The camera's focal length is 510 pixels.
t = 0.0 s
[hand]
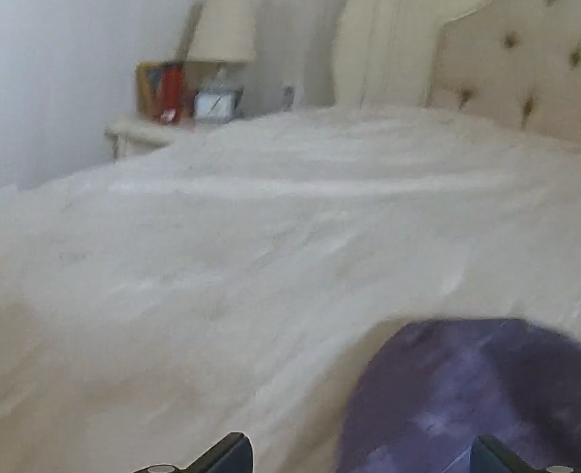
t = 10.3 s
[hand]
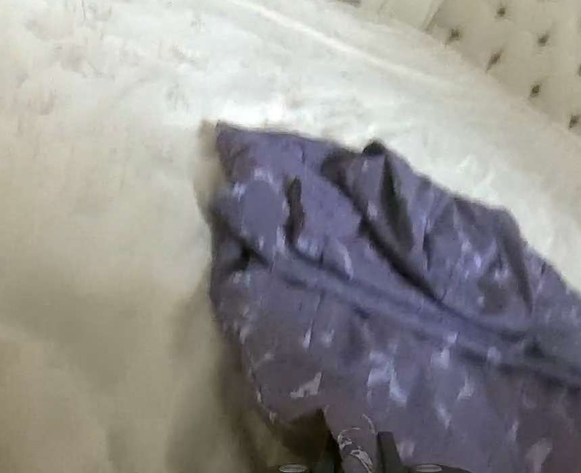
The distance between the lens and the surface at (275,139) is 48.1cm.
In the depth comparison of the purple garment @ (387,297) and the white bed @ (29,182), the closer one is the white bed.
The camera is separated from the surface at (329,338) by 32.2cm.
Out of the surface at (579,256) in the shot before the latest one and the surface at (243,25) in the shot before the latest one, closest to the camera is the surface at (579,256) in the shot before the latest one.
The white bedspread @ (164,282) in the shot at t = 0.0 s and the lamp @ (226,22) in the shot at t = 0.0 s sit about 136.3cm from each other.
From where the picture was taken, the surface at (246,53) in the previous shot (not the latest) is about 156.5cm away.
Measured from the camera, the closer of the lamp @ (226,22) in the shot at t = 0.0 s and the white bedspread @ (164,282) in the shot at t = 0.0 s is the white bedspread.
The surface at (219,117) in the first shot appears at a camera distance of 151.9cm.
